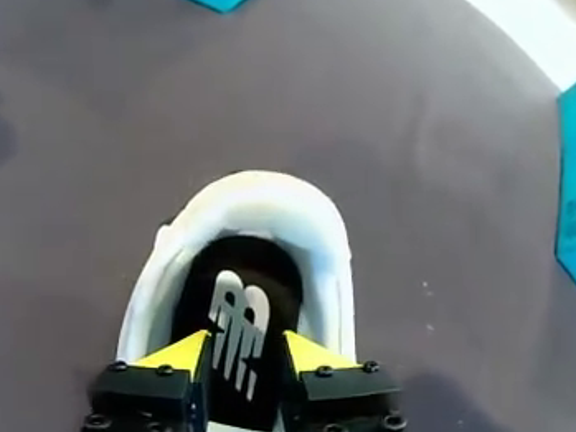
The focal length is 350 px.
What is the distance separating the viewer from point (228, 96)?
0.777ft

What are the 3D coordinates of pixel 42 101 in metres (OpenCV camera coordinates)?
(-0.177, -0.084, 0.196)

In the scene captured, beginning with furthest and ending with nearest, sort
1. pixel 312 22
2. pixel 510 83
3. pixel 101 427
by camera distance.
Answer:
pixel 510 83 > pixel 312 22 > pixel 101 427

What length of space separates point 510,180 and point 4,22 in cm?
51.6

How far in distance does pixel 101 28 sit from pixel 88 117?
0.302 feet

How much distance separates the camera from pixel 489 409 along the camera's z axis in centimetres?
22.4

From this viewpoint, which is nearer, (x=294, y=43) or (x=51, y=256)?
(x=51, y=256)

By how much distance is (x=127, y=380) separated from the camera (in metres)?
0.07

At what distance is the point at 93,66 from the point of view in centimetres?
21.5

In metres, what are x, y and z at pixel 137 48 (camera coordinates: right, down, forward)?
(-0.114, -0.131, 0.230)

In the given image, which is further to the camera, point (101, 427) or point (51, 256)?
point (51, 256)

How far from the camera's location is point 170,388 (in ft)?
0.23

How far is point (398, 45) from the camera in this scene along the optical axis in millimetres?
309

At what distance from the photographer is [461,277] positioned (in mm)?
248

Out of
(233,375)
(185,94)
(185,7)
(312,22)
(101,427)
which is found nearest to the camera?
(101,427)

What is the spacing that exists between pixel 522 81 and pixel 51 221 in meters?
0.55

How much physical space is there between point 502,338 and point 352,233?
0.565ft

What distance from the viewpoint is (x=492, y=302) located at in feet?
0.83

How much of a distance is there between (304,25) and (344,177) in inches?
5.93

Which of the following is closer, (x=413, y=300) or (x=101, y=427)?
(x=101, y=427)

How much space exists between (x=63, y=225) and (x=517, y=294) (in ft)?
1.19

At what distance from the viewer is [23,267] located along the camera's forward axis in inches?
6.52

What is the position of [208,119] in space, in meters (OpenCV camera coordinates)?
(-0.053, -0.066, 0.227)
